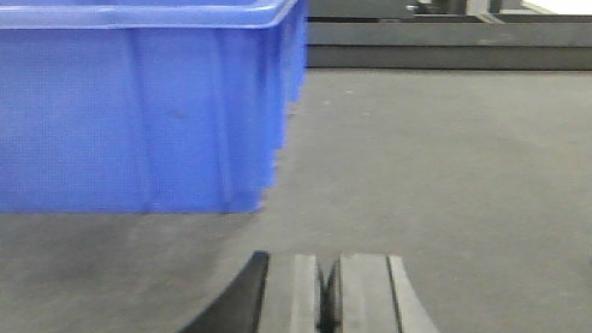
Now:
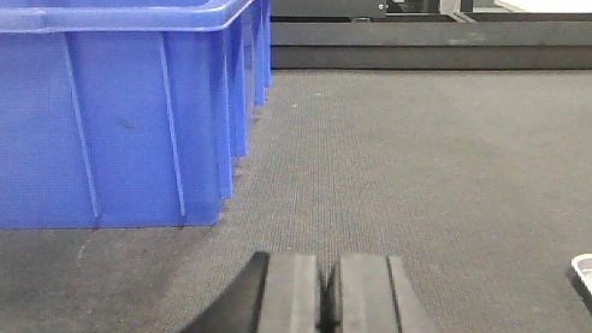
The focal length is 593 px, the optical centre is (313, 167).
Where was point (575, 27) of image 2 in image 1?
out of view
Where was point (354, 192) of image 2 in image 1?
[387, 185]
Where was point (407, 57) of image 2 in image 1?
[436, 56]
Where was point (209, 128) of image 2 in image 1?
[253, 120]
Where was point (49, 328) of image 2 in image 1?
[110, 300]
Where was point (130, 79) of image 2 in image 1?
[181, 74]
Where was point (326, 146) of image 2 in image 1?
[359, 141]
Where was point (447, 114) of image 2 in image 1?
[476, 113]
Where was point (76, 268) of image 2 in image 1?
[130, 248]
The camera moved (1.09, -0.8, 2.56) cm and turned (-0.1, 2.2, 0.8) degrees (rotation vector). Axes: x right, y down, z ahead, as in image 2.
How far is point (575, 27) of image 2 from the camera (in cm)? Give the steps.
Same point in image 1: out of view, so can't triangulate
Estimated depth ≈ 103.8 cm
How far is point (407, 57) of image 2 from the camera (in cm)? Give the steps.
Same point in image 1: (436, 56)
Lens distortion: small
Without the rotation = (436, 56) rotated by (0.1, -2.2, -0.8) degrees = (411, 54)
Parallax in x = 411 - 407 = 4 px, too small to triangulate
Estimated depth ≈ 105.7 cm
